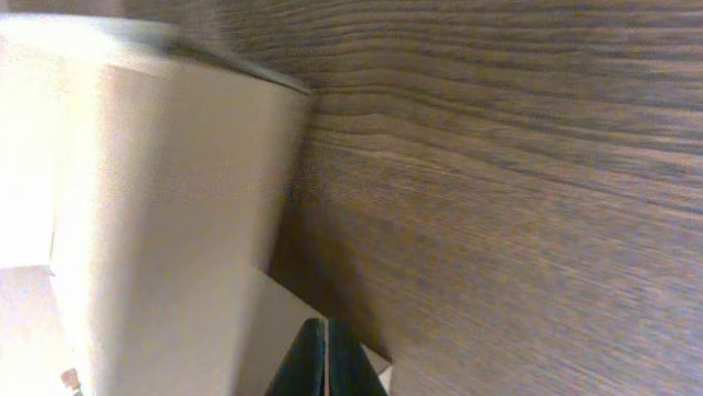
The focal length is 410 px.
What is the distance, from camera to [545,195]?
12.6 cm

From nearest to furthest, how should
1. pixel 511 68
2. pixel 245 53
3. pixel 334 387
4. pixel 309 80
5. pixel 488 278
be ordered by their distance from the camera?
pixel 334 387 → pixel 511 68 → pixel 488 278 → pixel 309 80 → pixel 245 53

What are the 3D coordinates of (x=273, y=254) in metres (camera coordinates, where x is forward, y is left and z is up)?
(0.243, 0.046, -0.034)

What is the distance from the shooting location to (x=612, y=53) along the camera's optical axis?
0.346 feet

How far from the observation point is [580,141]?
11.6cm

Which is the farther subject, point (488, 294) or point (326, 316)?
point (326, 316)

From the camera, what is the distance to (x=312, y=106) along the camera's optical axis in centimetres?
18.6

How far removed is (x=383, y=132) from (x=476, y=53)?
0.152 ft

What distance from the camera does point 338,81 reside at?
0.563 ft

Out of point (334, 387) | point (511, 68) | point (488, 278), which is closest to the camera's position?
point (334, 387)

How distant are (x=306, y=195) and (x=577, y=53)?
0.433 feet

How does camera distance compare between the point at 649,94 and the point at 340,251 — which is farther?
the point at 340,251

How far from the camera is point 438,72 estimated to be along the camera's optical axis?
0.458 ft

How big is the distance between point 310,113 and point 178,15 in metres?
0.133

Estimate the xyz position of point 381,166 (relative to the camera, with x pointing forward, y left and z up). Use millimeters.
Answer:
(168, -12, 13)

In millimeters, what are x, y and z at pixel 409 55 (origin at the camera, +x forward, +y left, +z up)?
(145, -20, 51)

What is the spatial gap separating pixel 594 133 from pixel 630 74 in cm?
1.6

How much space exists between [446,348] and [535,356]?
36 millimetres

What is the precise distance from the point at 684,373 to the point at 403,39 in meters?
0.127

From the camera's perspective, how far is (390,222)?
0.173 m

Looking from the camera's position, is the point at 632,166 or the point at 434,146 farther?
the point at 434,146

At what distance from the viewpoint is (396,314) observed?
0.185 metres

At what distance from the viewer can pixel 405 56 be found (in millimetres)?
147
